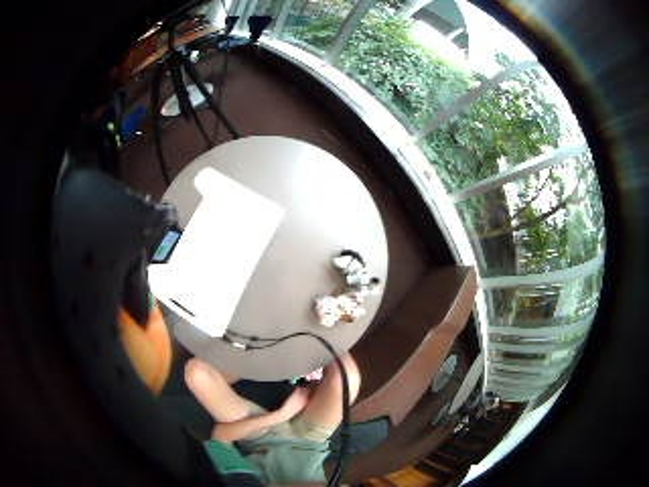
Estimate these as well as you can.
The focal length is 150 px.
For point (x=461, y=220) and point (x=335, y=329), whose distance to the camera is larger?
point (x=461, y=220)
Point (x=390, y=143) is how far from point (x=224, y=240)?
approximately 121.3 centimeters
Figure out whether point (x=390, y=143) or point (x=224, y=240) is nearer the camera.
point (x=224, y=240)
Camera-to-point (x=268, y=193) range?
approximately 49.1 centimeters
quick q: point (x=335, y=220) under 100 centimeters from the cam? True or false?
true
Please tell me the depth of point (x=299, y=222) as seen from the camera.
approximately 51.0 centimeters
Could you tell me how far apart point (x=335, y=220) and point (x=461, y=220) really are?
approximately 137.8 centimeters
